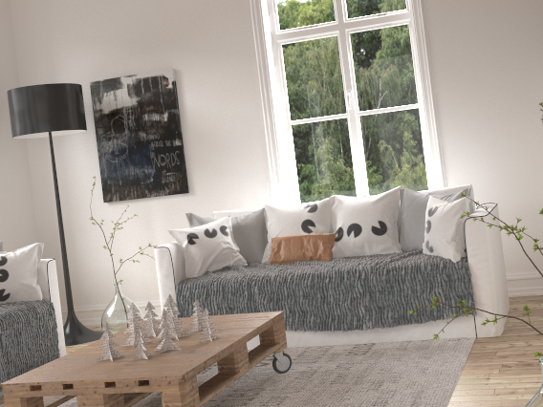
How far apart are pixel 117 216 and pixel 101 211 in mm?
133

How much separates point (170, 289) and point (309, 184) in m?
1.53

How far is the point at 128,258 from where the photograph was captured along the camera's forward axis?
21.0 ft

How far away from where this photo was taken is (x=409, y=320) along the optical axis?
4.52 m

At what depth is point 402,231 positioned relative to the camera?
4.96 meters

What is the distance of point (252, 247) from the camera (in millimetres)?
5277

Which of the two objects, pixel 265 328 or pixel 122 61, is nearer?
pixel 265 328

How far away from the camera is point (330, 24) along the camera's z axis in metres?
5.95

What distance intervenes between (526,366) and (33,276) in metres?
2.79

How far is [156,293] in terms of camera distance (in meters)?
6.34

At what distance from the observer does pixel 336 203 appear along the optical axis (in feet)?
17.1

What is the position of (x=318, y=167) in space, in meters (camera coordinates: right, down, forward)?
(0.34, -0.26, 6.07)

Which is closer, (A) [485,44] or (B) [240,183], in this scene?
(A) [485,44]

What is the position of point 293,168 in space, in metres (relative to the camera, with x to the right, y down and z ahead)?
(0.16, -0.25, 6.12)

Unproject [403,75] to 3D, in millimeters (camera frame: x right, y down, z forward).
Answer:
(920, -887, 5822)

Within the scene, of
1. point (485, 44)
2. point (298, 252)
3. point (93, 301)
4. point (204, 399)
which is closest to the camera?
point (204, 399)

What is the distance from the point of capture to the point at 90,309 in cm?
651

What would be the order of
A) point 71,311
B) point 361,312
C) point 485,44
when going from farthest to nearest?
point 71,311 → point 485,44 → point 361,312

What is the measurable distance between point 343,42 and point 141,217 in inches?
77.4

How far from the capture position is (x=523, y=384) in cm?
350

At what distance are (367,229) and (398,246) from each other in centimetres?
20

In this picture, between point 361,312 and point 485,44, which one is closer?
point 361,312

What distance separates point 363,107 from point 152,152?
62.0 inches
